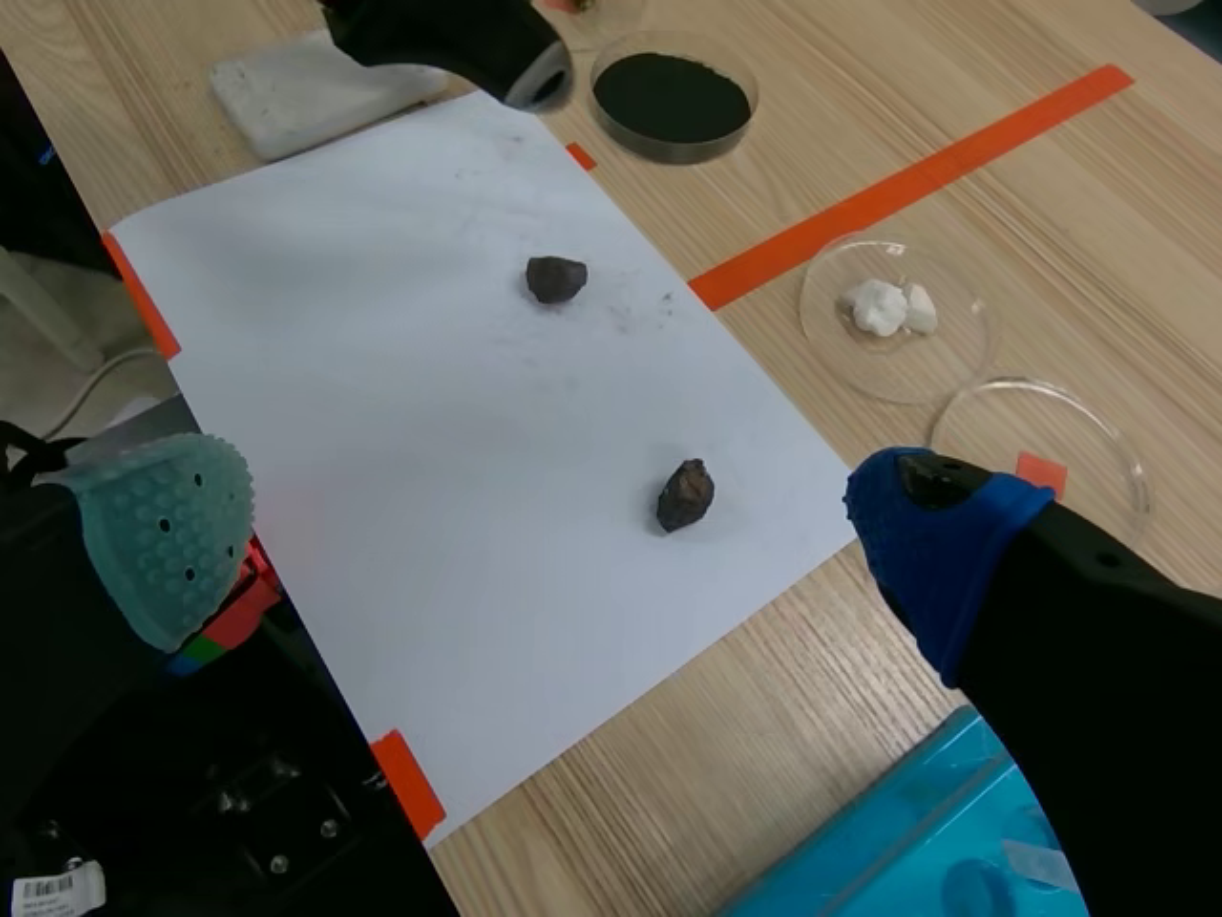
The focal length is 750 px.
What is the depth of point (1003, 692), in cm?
8.7
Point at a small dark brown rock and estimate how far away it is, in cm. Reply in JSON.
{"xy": [684, 497], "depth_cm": 28.1}
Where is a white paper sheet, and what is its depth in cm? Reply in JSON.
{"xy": [464, 447], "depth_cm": 30.4}
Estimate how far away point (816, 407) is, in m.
0.33
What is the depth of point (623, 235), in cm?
35.8
